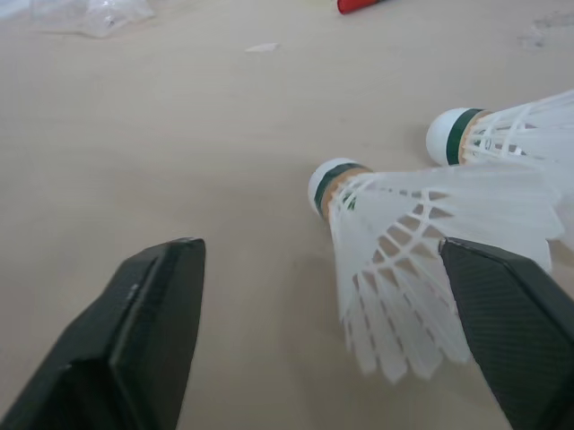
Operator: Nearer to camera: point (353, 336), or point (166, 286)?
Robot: point (166, 286)
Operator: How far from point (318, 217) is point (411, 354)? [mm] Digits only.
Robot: 74
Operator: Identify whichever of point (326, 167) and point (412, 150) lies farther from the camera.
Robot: point (412, 150)
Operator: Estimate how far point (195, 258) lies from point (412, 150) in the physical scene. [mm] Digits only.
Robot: 146
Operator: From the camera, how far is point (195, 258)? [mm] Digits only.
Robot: 87
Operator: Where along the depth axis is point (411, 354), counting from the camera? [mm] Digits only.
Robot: 108
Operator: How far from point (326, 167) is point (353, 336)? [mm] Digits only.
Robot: 70
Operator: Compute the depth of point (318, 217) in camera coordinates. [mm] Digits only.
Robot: 164
